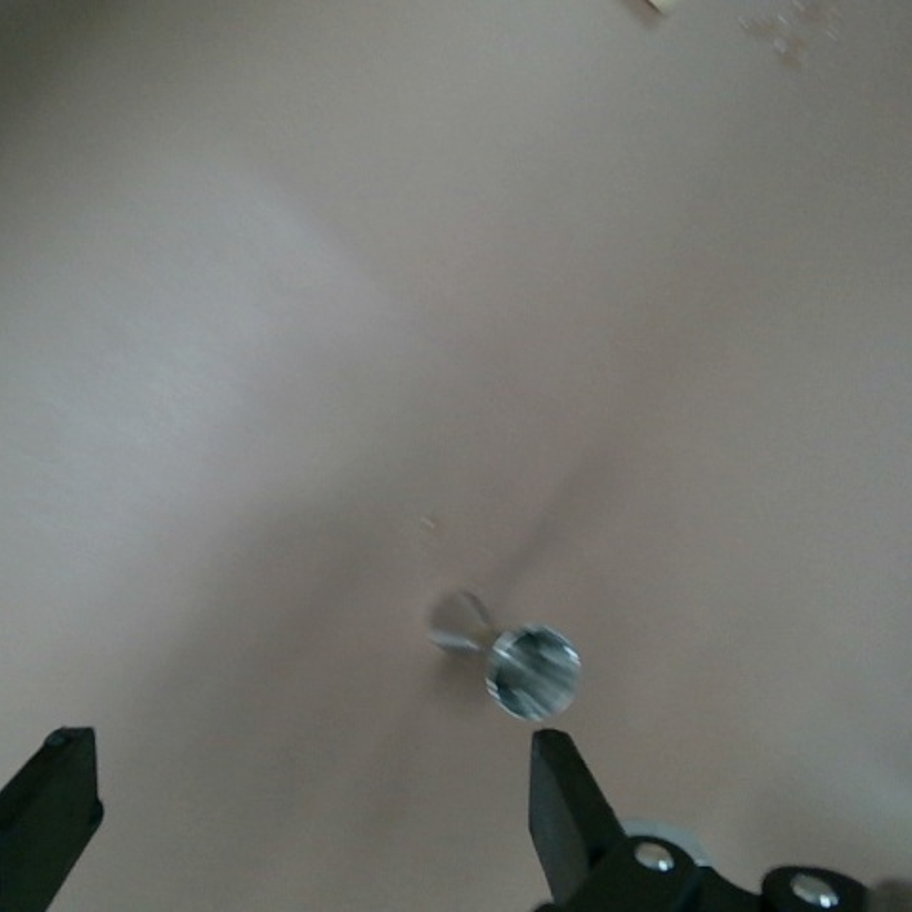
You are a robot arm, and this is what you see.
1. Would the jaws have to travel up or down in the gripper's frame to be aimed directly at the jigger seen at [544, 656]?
down
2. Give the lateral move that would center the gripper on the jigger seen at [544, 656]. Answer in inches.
right 4.5
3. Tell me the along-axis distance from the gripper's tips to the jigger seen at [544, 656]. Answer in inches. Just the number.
10.0
